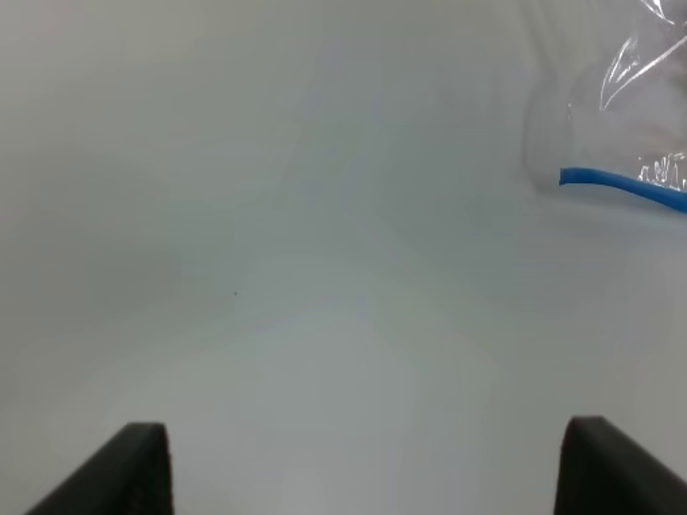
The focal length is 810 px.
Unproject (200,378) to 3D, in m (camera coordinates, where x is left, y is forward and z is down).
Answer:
(0.068, 0.386, 0.057)

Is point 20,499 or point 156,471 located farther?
point 20,499

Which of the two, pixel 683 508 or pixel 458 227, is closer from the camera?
pixel 683 508

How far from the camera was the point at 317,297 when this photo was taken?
0.416m

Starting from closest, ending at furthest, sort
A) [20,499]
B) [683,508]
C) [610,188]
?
[683,508] → [20,499] → [610,188]

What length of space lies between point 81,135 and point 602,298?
0.973 feet

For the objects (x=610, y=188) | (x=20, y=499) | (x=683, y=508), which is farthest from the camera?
(x=610, y=188)

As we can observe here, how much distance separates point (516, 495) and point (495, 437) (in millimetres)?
28

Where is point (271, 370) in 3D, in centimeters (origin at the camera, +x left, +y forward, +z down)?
(3.5, 39.2, 5.4)

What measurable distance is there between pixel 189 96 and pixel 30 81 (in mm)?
88

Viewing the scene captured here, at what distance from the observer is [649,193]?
47.9 centimetres

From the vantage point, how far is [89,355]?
0.386m

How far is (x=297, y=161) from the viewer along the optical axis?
46.3cm

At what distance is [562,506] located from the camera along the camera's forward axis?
0.397 feet

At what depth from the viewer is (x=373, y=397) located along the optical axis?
0.389 meters

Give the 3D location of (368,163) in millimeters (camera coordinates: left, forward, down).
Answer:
(-14, 469, -54)

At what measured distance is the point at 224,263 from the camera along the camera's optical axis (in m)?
0.421

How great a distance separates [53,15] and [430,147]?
0.241 m

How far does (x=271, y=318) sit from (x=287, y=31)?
208mm

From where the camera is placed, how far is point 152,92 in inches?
18.82

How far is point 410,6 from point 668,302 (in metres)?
0.257

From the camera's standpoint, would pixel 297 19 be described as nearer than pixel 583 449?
No

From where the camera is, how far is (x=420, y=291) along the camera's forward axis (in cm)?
42.5
